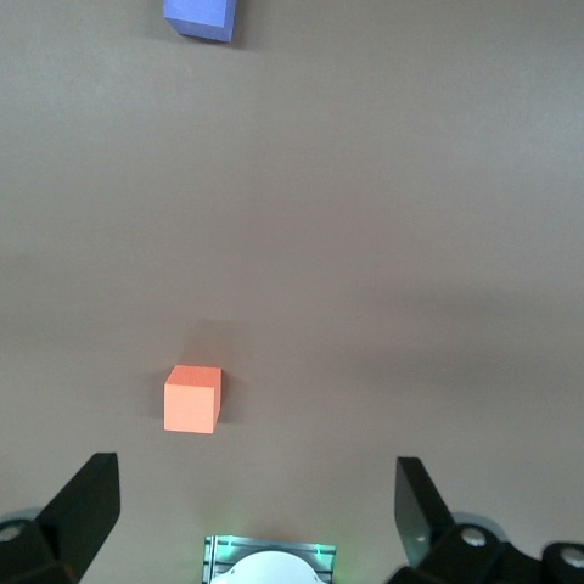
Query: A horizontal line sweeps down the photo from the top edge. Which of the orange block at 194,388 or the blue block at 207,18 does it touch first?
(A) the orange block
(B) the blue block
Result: B
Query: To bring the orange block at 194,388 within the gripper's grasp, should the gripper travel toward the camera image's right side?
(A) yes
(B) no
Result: B
